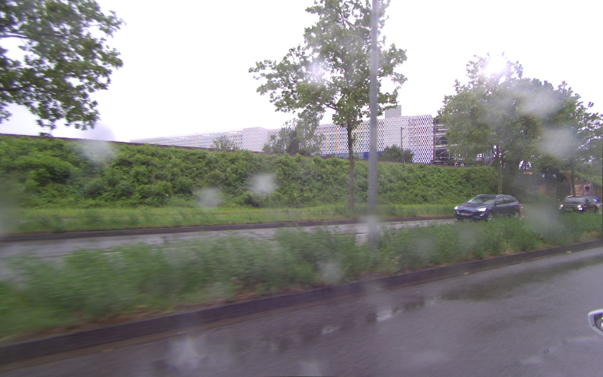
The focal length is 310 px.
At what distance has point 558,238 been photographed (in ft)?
27.6

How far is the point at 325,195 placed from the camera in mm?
30174

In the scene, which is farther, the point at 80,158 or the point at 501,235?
the point at 80,158

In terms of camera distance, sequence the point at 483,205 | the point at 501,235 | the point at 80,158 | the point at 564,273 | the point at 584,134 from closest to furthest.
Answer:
the point at 501,235, the point at 564,273, the point at 483,205, the point at 80,158, the point at 584,134

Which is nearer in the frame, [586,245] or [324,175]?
[586,245]

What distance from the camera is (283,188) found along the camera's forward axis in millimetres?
29726

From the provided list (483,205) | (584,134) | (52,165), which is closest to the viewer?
(483,205)

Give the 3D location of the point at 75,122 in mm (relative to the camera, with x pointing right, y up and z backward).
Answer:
(-9852, 2821, -13323)

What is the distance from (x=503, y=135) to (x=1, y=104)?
99.1 ft

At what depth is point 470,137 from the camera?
80.7ft

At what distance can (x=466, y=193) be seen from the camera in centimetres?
4327

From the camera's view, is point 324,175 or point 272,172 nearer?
point 272,172

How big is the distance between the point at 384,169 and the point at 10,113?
35.1 m

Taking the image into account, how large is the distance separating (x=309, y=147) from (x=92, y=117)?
202 ft

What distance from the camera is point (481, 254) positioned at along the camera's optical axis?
667 cm

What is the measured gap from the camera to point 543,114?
2283cm

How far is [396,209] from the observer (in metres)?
17.2

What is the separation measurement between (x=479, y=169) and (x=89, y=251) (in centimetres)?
5803

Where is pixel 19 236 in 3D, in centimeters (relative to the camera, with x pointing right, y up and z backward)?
(-802, -124, -870)

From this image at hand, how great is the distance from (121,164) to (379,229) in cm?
2509

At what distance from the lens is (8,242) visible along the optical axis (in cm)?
859

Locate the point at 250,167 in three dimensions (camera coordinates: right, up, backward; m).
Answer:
(-5.32, 2.23, -31.00)

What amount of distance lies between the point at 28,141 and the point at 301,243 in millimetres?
28779
